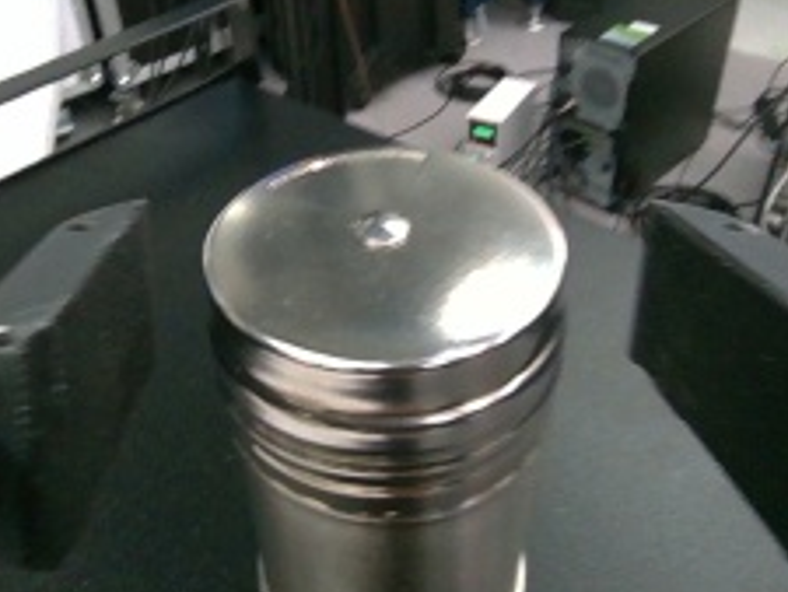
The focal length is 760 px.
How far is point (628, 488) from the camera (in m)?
0.143
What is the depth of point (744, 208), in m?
1.551
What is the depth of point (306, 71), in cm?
138.7
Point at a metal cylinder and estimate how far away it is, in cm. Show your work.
Location: (383, 257)
Opposite edges: (225, 388), (551, 388)
Apparent span = 551 - 225 = 326 px
True span ≈ 3.5 cm
Depth = focal length * true span / apparent span = 760 * 3.5 / 326 = 8.2 cm
